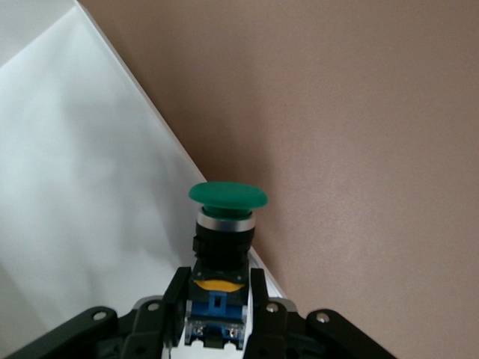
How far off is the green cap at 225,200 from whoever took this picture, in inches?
It's about 5.3 inches away.
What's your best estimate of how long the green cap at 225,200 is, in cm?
I'd put the green cap at 225,200 at 3.8 centimetres.
